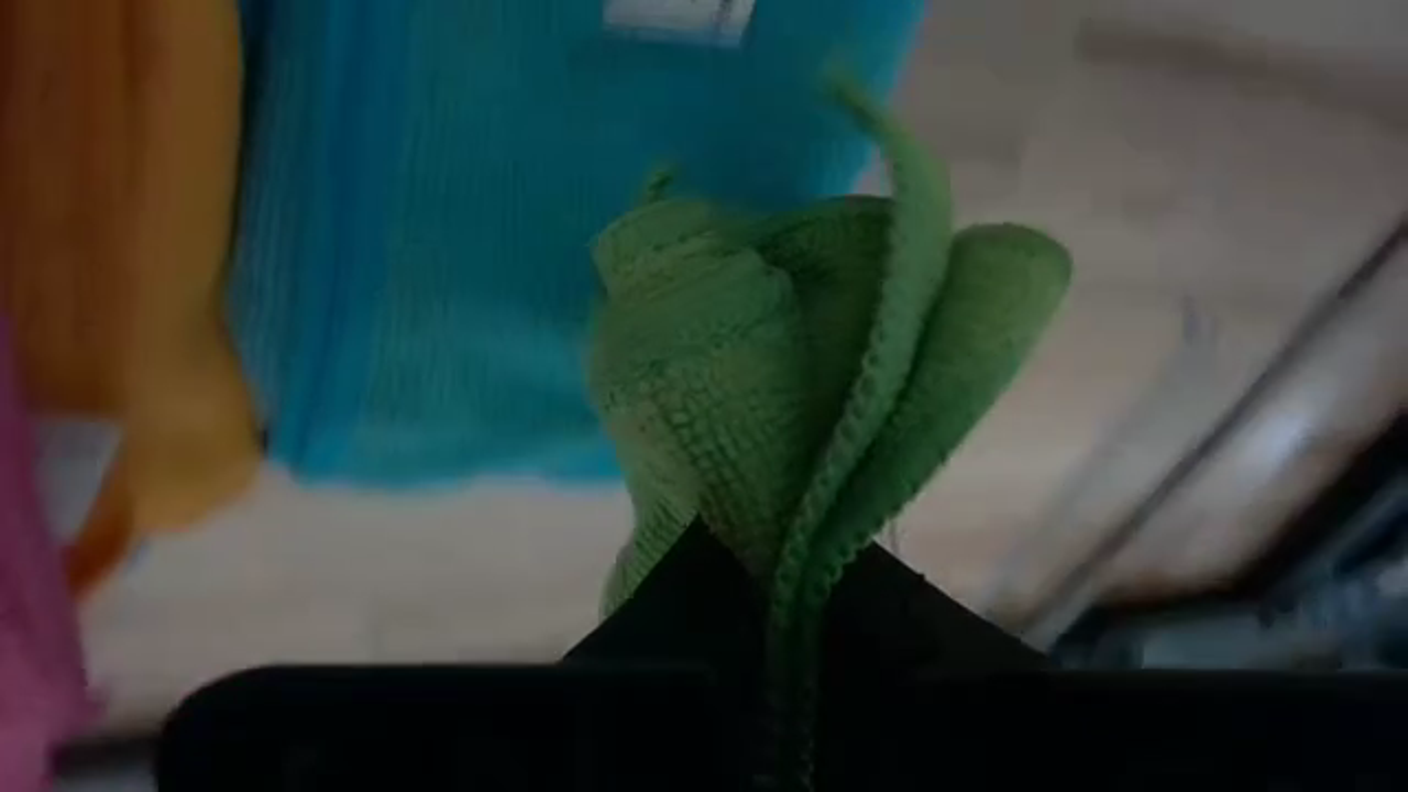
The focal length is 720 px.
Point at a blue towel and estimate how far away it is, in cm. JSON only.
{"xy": [467, 124], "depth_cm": 12.4}
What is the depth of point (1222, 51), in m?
0.167
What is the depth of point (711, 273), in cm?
9.5
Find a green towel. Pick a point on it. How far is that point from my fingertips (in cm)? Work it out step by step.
Where the fingertips would meet: pixel (775, 527), depth ~ 11.0 cm
Green towel: pixel (815, 333), depth ~ 9.4 cm
Ahead = object depth - fingertip depth = 9.4 - 11.0 = -1.6 cm
Right of the fingertips ~ 0.4 cm
Down from the fingertips ~ -2.8 cm
Total distance = sqrt(ahead**2 + right**2 + down**2) = sqrt((-1.6)**2 + 0.4**2 + (-2.8)**2) = 3.2 cm
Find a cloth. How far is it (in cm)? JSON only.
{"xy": [119, 69], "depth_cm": 10.5}
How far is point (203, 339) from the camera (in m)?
0.138
